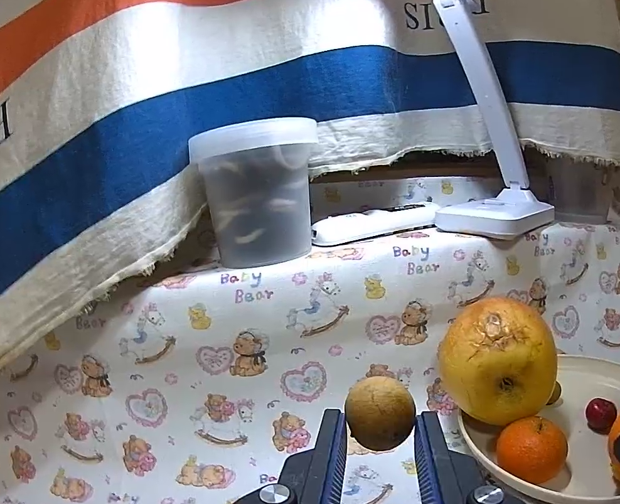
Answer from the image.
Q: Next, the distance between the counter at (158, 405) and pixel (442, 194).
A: 14 inches
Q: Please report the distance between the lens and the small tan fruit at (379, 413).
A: 4 inches
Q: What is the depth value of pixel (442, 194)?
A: 16 inches
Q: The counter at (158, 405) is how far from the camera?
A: 11 inches
